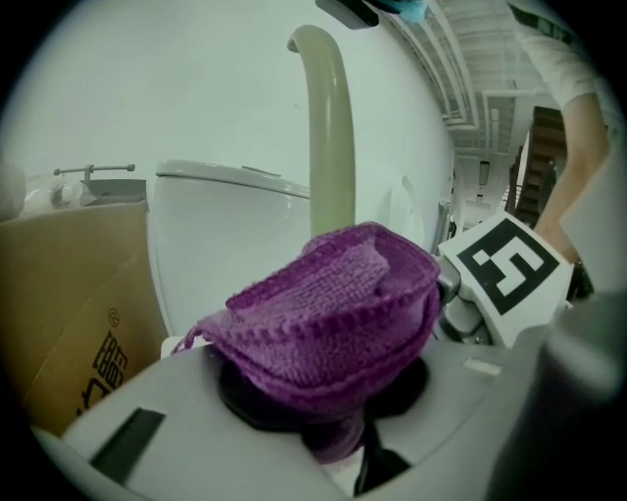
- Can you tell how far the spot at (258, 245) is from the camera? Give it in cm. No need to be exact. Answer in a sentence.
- The camera's distance to the spot at (258, 245) comes out to 27 centimeters.
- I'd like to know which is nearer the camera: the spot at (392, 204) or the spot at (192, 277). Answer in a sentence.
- Of the spot at (392, 204) and the spot at (192, 277), the camera is closer to the spot at (192, 277).
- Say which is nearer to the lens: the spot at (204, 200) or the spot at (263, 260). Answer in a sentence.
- Comparing the spot at (204, 200) with the spot at (263, 260), the nearer to the camera is the spot at (204, 200).
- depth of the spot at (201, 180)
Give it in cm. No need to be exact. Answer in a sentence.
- Measured from the camera, the spot at (201, 180) is 19 centimeters away.
